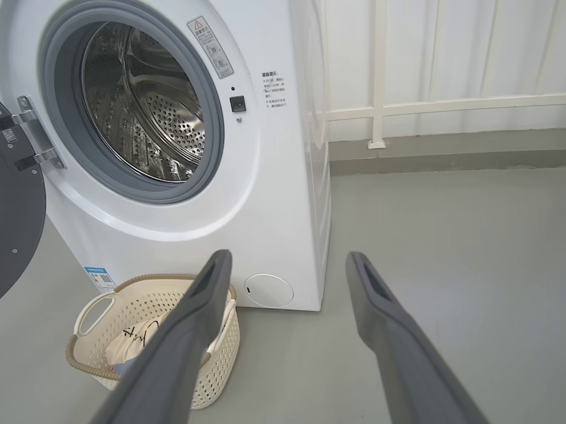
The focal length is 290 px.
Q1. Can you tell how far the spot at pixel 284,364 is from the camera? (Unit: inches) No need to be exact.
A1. Depth: 22 in.

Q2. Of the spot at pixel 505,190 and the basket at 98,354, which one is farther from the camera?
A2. It would be the spot at pixel 505,190.

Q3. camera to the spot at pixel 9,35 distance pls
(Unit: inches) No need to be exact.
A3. About 17 in.

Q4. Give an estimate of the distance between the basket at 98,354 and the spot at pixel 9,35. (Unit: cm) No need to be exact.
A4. approx 56 cm

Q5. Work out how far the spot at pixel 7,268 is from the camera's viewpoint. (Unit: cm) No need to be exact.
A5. The camera is 49 cm from the spot at pixel 7,268.

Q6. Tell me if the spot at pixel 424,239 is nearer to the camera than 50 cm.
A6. no

